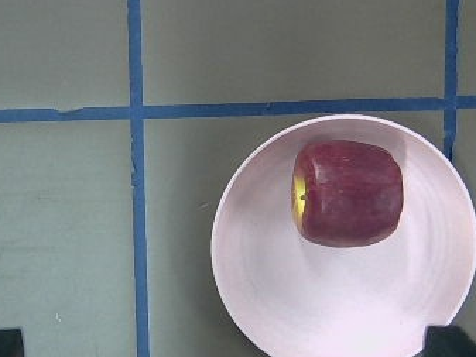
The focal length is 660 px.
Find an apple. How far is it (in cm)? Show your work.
Pixel: (349, 194)
Endpoints: (291, 194), (403, 194)
Size in the image = 403 - 291 = 112 px
True size ≈ 7.5 cm
Depth = focal length * true size / size in the image = 660 * 7.5 / 112 = 44.2 cm
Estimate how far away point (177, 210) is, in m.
0.512
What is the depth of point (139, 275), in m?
0.518
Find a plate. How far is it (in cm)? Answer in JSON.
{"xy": [332, 318], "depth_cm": 51.3}
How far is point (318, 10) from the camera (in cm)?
49.4
